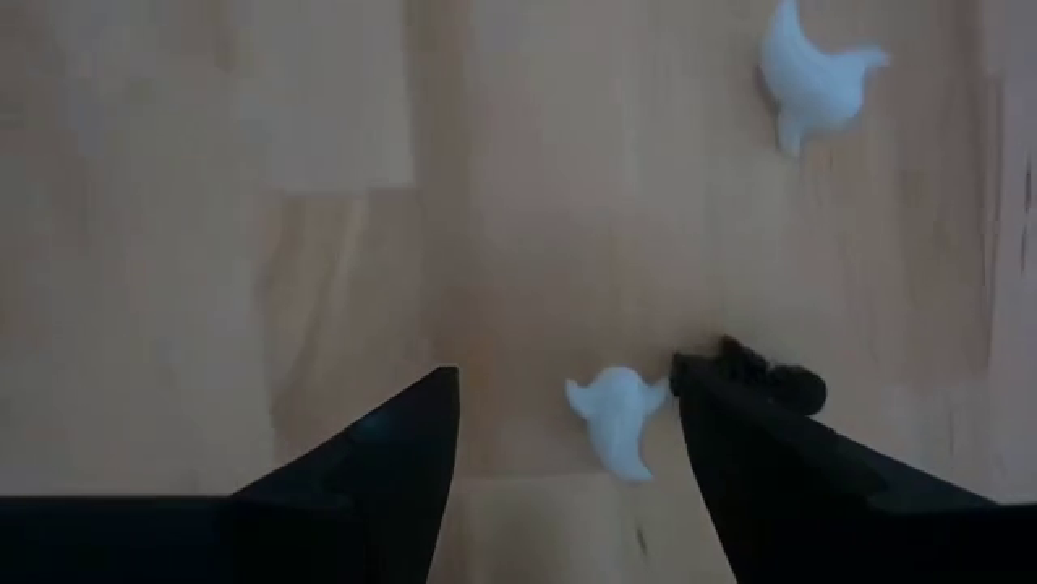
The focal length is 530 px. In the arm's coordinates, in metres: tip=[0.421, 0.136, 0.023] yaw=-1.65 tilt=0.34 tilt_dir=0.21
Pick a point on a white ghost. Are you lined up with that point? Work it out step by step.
White ghost: at (618, 399)
Spot straight below the gripper: (572, 363)
Gap right in the image ≈ 0.012 m
Gap up in the image ≈ -0.010 m
Image right, in the arm's axes = (cos(yaw), sin(yaw)) = (cos(-1.65), sin(-1.65)) = (-0.079, -0.997)
Image up, in the arm's axes = (-sin(yaw), cos(yaw)) = (0.997, -0.079)
Move = gap right · image right + gap up · image up = 0.012 · (-0.079, -0.997) + (-0.010) · (0.997, -0.079) = (-0.011, -0.011) m
Goal = tip + move = (0.421, 0.136) + (-0.011, -0.011) = (0.410, 0.125) m
Distance to move = √((-0.011)² + (-0.011)²) = 0.016 m
Lined up (within 0.02 m)? 0.016 < 0.02, so yes
